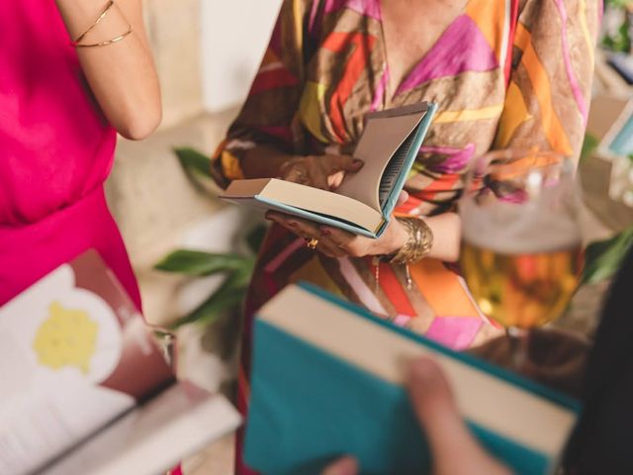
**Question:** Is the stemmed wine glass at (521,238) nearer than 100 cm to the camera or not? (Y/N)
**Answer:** Y

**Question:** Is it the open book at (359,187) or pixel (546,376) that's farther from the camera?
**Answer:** The open book at (359,187)

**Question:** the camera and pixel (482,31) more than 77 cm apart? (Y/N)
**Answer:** Y

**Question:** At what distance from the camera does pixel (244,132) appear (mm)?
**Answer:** 1114 mm

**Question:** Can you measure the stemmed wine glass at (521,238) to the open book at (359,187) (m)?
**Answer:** 0.228 m

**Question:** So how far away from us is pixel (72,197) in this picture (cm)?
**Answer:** 98.1 cm

